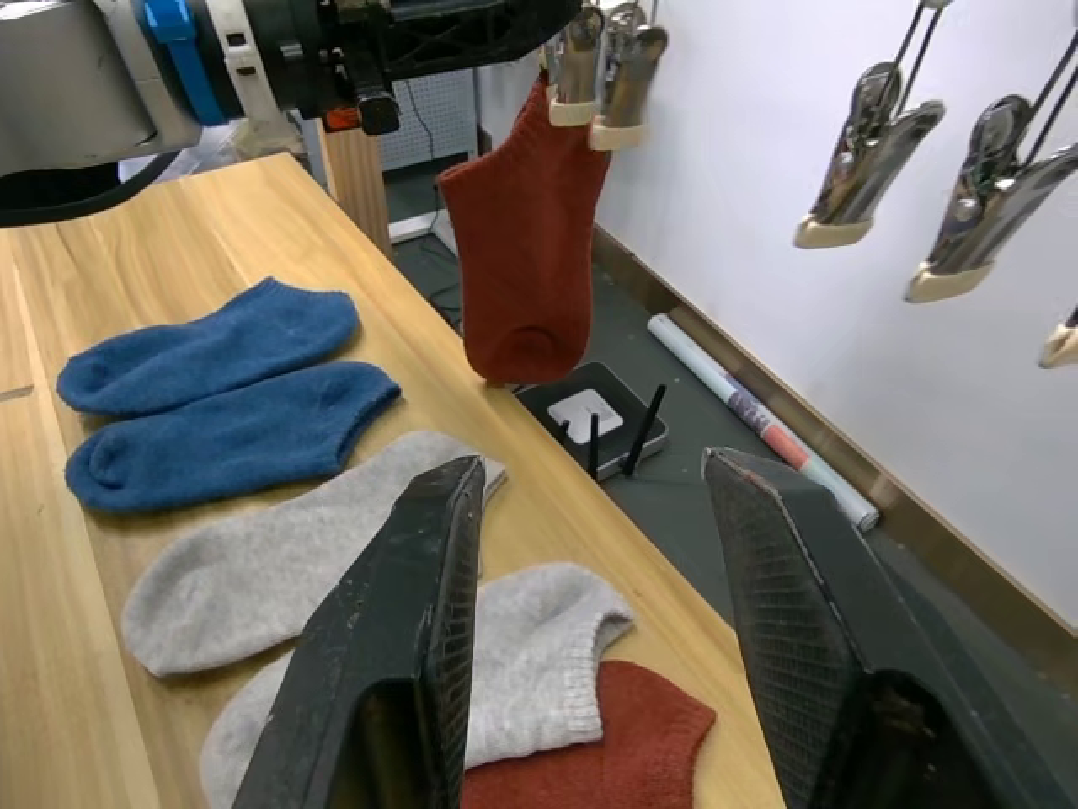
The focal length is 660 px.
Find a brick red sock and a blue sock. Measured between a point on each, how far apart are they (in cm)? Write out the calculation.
Brick red sock: at (522, 203), depth ≈ 35.5 cm
Blue sock: at (275, 329), depth ≈ 49.1 cm
Gap in the image plane ≈ 19.6 cm
Depth gap = 49.1 - 35.5 = 13.6 cm
Distance = √(gap in the image plane² + depth gap²) = √(19.6² + 13.6²) = 23.9 cm
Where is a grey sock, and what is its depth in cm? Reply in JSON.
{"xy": [233, 589], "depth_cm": 35.7}
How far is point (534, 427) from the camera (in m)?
0.447
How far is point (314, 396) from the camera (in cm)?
45.0
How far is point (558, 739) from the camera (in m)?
0.291
